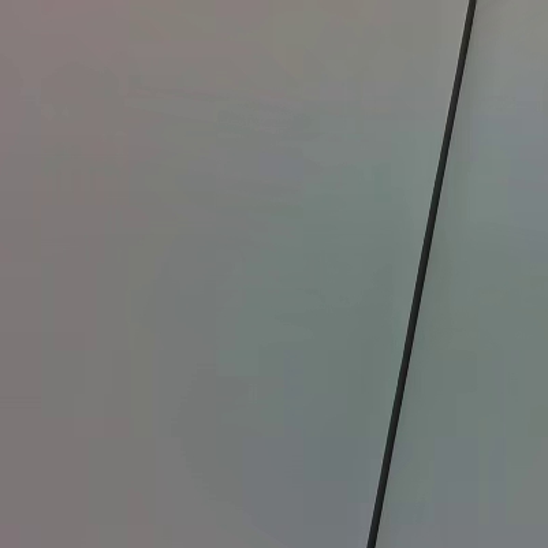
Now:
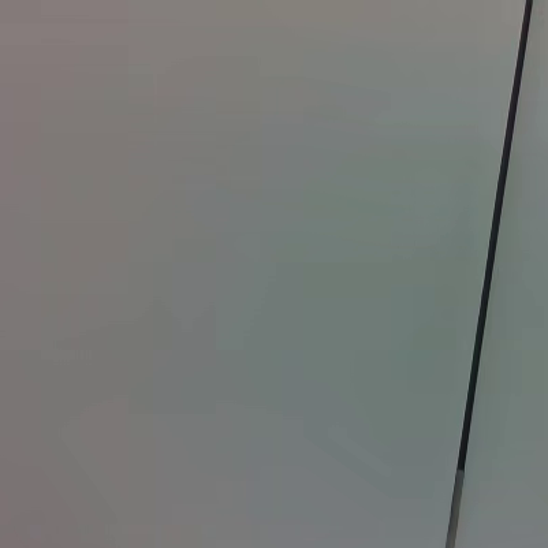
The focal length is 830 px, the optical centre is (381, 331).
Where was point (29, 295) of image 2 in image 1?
out of view
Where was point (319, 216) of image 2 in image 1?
[230, 289]
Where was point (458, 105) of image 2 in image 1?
[382, 184]
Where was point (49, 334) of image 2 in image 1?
out of view
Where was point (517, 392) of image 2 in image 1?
[431, 484]
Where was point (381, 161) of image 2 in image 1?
[300, 236]
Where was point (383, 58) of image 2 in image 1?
[306, 131]
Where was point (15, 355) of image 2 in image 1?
out of view
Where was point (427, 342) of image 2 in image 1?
[338, 426]
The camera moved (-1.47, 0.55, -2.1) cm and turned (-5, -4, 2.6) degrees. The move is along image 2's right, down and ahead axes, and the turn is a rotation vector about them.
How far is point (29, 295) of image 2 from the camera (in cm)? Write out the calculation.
Same point in image 1: out of view, so can't triangulate
Depth by eye ~ 40.9 cm
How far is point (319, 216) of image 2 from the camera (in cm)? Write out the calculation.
Same point in image 1: (230, 289)
Lens distortion: small
With the camera's turn undone = (230, 289) rotated by (5, 4, -2.6) degrees = (285, 222)
Parallax in x = 285 - 319 = -34 px
Pixels from centre = 285 - 381 = -96 px
Depth = (focal length * move right - pixels from centre * move ahead) / parallax = (830 * (-1.47) - (-96) * (-2.1)) / (-34) = (-1220.1 - 201.6) / (-34) = -1421.7 / (-34) = 41.8 cm
